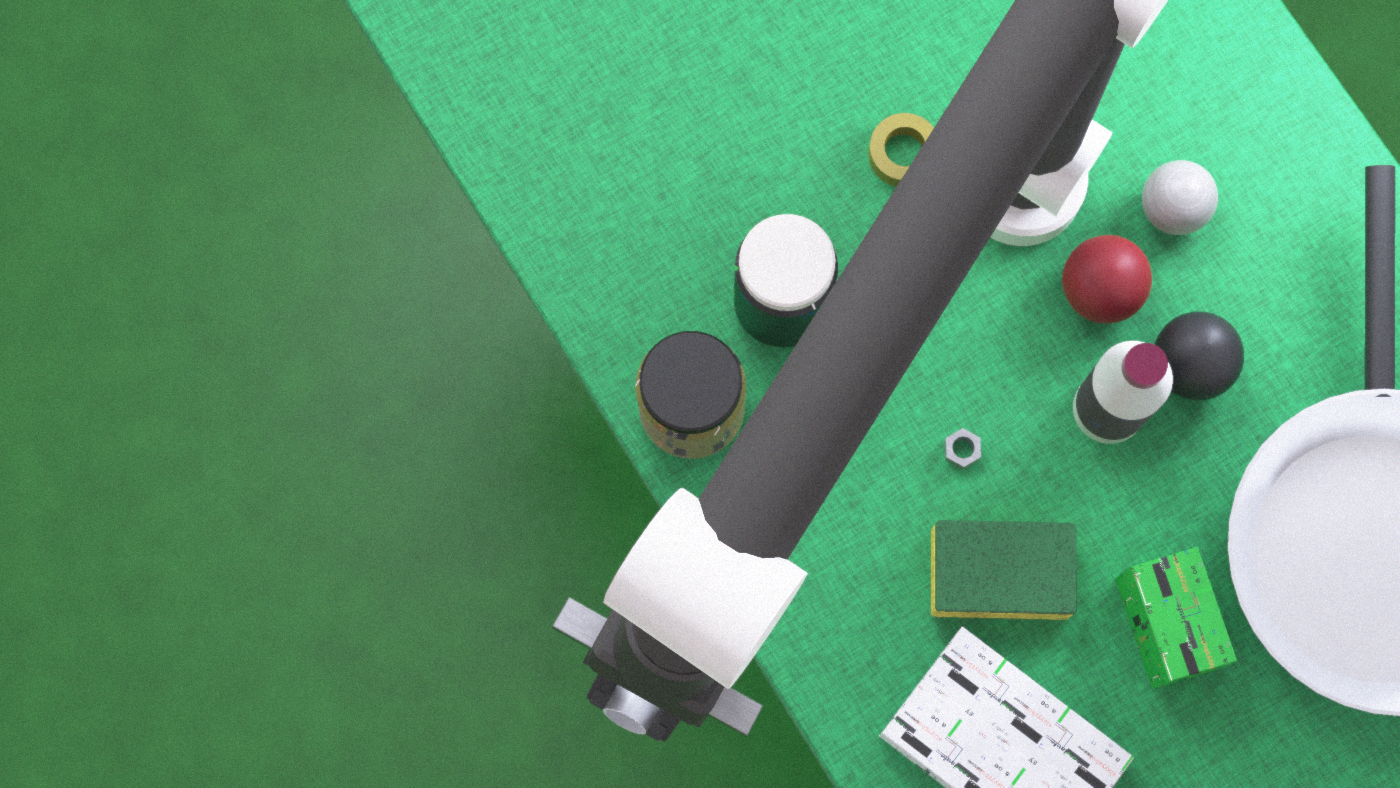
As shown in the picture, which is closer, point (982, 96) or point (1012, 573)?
point (982, 96)

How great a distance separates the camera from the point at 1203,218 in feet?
5.588

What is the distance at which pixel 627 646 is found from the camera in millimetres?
1237

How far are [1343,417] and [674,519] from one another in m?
0.731

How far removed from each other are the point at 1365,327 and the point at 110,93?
158.8 cm

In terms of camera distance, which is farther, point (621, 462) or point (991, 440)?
point (621, 462)

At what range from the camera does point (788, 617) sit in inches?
66.30

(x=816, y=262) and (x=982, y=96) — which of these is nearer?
(x=982, y=96)

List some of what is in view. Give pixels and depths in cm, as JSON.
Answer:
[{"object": "bottle", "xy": [1122, 391], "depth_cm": 159.1}]

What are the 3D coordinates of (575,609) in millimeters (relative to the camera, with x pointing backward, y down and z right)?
(-1327, 126, -73)

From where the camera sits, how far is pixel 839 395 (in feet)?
3.791

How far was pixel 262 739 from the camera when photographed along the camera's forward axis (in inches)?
99.39

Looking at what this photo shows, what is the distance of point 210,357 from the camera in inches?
103.01

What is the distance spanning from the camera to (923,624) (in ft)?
5.520

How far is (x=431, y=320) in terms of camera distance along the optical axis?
262.4 centimetres

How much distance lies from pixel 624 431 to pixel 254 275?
1.045 metres

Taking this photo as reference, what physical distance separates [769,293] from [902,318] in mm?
454

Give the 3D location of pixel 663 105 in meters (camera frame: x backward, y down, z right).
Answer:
(-1.768, -0.225, -0.029)
